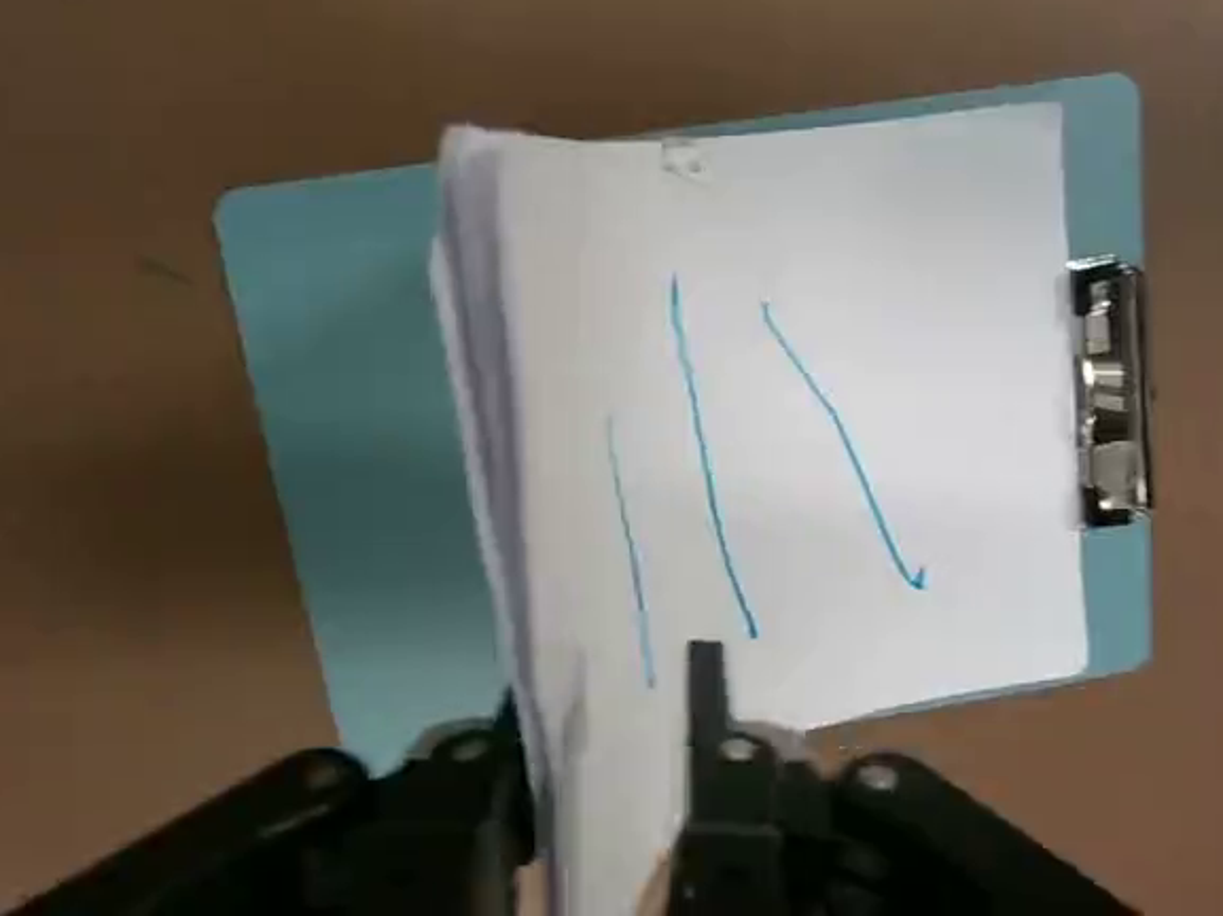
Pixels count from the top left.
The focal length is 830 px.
> how long is the small silvery clip at (1111, 393) actually, not in the image
Somewhere around 10.0 cm.
> How long would a straight line from the small silvery clip at (1111, 393) to the flat light blue clipboard at (340, 389) be?
They're about 27.2 cm apart.
